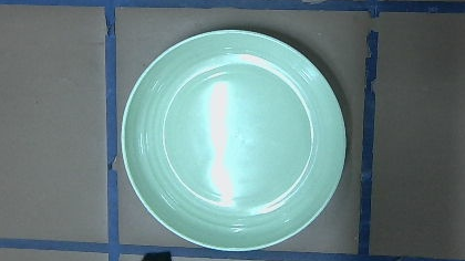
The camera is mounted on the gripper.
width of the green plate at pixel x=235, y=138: 20.9 cm
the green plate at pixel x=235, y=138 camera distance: 48.6 cm
